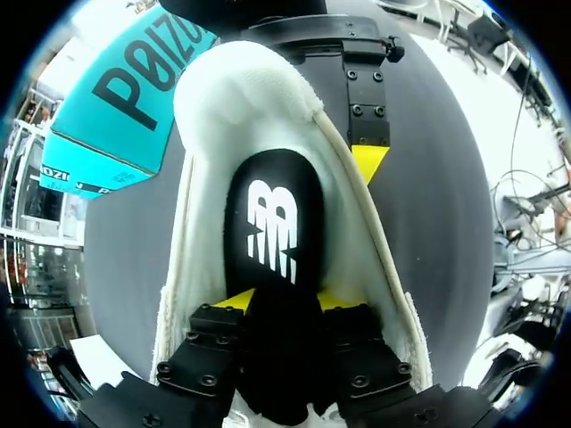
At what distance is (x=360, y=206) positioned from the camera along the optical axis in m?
0.066

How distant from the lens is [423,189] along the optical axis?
0.407ft

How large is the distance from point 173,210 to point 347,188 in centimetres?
17.5

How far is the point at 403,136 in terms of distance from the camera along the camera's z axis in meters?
0.133

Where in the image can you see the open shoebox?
(125, 99)

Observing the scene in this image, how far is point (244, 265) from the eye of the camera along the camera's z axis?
0.108 m

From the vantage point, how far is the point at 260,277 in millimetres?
108

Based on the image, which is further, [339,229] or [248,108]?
[339,229]

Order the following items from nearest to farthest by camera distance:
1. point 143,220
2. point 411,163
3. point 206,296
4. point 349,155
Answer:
point 349,155
point 206,296
point 411,163
point 143,220

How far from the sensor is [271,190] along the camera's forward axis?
0.340 ft

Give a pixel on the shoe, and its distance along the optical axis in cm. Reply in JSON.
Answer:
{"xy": [214, 115], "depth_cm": 6.0}

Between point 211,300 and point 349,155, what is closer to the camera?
point 349,155

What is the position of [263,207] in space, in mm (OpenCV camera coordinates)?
(-12, -6, 105)

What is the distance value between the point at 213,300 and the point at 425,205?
166 mm

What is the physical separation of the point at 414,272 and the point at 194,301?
5.86 inches

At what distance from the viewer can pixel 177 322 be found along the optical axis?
0.212ft

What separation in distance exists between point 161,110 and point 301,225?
228 millimetres

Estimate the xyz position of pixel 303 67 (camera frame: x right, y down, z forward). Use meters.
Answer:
(0.021, -0.177, 0.167)

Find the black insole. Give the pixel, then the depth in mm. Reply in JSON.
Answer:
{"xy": [272, 228], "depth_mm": 105}

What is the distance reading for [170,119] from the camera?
19.1 centimetres
